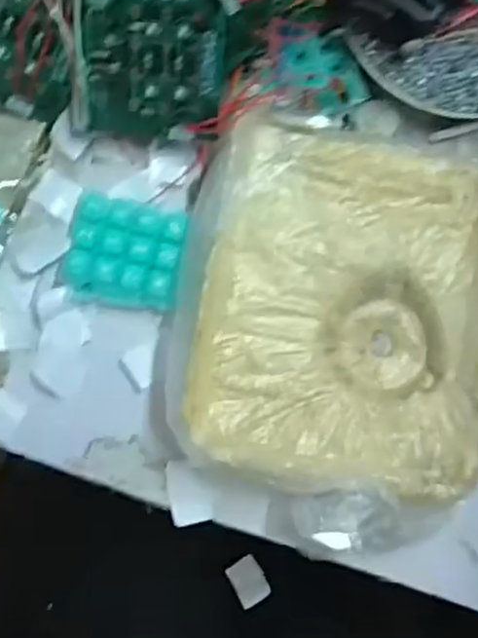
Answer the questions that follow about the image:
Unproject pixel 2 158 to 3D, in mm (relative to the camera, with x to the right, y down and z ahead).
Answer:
(-121, -82, 355)

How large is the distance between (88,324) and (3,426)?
6.5cm

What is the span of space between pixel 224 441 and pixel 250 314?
0.064 metres

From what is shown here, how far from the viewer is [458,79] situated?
0.390m

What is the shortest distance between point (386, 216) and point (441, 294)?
49 mm

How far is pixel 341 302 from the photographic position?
35.5 centimetres

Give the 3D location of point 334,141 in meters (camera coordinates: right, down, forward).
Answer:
(0.050, -0.093, 0.366)

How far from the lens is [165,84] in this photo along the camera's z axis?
1.130 ft

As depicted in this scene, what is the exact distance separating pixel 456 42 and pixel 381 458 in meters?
0.226

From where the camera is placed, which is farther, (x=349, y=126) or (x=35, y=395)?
(x=349, y=126)

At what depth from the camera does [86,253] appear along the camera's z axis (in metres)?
0.347

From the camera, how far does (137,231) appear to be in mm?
350

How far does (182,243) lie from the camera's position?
13.76 inches

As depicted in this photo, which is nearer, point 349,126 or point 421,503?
point 421,503

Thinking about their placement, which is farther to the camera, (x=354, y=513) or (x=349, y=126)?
(x=349, y=126)

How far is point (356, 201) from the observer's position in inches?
14.10

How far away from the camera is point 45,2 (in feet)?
1.050

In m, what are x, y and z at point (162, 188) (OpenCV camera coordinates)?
(-0.040, -0.068, 0.365)

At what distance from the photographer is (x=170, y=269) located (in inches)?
13.76

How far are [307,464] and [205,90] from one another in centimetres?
18.9

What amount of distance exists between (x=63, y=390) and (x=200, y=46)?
182 millimetres
